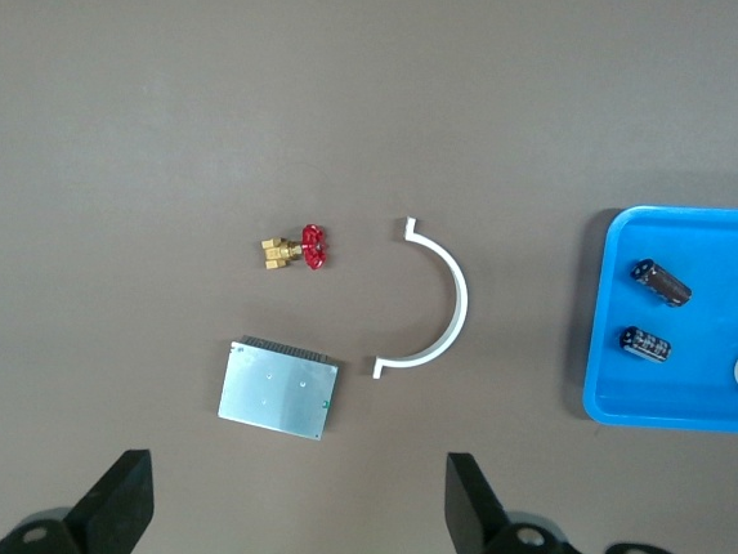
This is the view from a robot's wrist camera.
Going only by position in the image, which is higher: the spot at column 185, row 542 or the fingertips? The fingertips
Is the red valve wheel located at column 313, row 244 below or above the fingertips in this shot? Above
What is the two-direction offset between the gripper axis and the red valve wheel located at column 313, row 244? 0.009 m to the left / 0.080 m up
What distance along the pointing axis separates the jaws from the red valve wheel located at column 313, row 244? Approximately 0.413 m
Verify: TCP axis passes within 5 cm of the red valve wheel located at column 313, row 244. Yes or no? No
